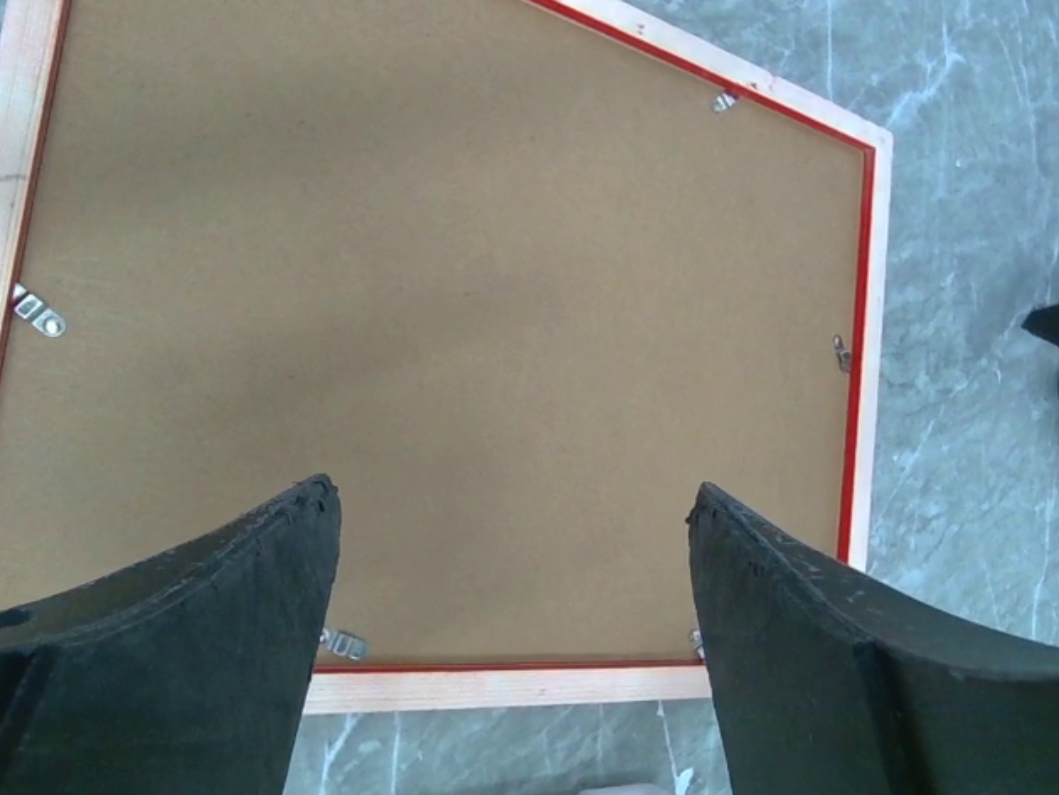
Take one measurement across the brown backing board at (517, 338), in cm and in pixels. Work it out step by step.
Real size: about 38.9 cm
Edge pixels: (34, 291), (835, 369)
Size in pixels = sqrt((835 - 34)^2 + (369 - 291)^2) = 805 px
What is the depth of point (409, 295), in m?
0.31
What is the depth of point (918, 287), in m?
0.48
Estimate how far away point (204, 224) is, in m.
0.28
